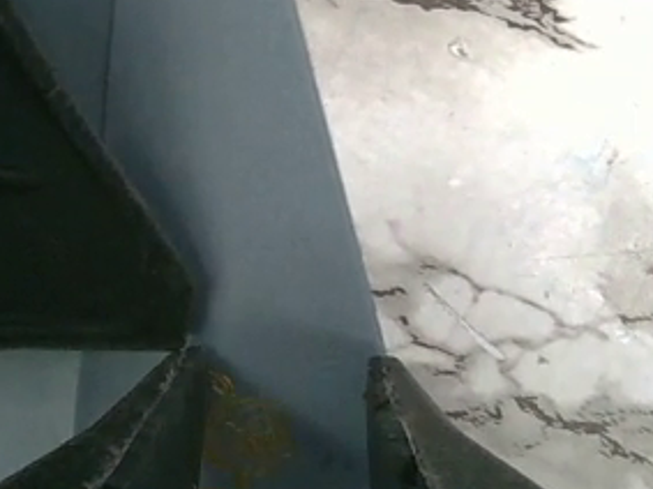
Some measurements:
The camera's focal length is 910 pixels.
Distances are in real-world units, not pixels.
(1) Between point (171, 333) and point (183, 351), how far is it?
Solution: 0.6 cm.
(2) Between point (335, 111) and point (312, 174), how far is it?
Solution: 1.1 cm.
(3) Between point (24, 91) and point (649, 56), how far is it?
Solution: 9.9 cm.
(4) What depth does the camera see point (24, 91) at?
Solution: 12.0 cm.
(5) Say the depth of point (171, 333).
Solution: 14.3 cm.
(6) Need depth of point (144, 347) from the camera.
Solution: 14.1 cm.
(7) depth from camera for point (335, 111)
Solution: 15.2 cm.
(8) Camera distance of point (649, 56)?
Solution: 15.0 cm.
